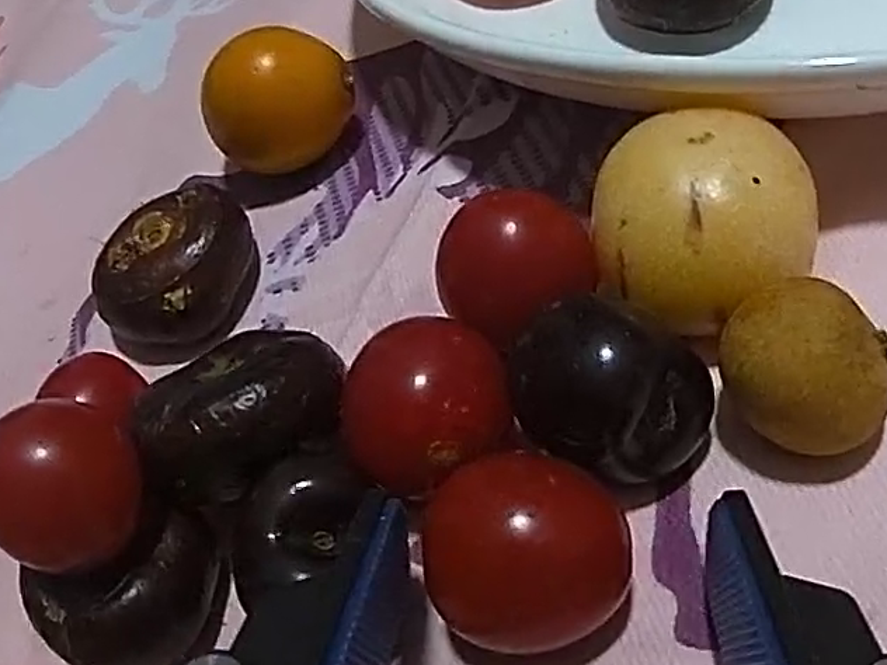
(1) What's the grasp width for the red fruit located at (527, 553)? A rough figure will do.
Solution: The red fruit located at (527, 553): about 3cm.
